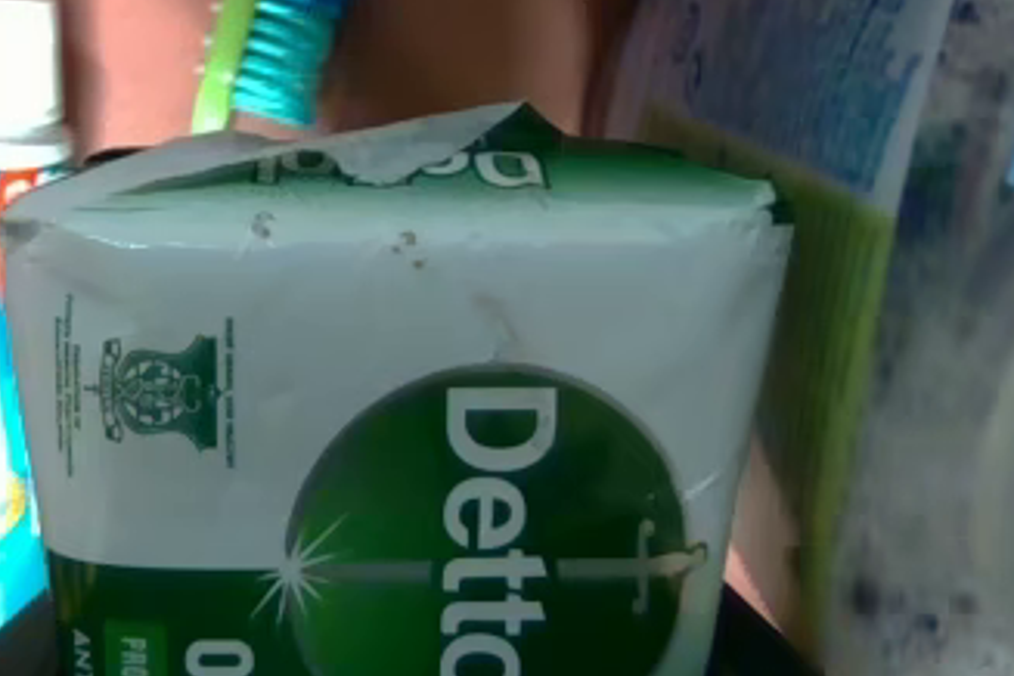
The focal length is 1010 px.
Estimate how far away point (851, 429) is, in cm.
7.6
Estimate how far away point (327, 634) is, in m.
0.07
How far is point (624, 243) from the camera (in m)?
0.07
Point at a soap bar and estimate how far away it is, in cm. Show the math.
Pixel: (392, 339)
Edge pixels: (35, 471), (736, 471)
Size in pixels = 736 - 35 = 701 px
Real size ≈ 4.7 cm
Depth = focal length * real size / size in pixels = 1010 * 4.7 / 701 = 6.8 cm
